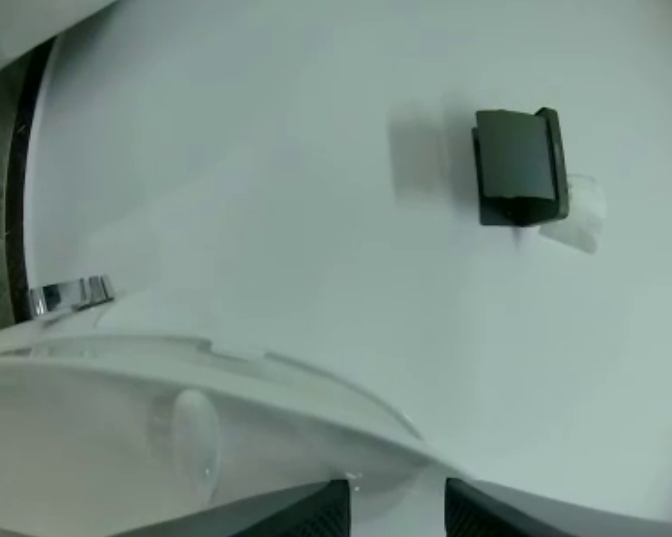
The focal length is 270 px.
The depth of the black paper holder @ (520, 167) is 32.9 cm.
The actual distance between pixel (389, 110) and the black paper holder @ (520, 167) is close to 22.8 cm.
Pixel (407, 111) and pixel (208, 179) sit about 33.5 cm from each other.
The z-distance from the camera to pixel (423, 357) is 41.7 cm.
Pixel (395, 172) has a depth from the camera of 43.3 cm.
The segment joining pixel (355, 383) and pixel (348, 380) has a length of 1.4 cm.
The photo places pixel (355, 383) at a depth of 42.0 cm.
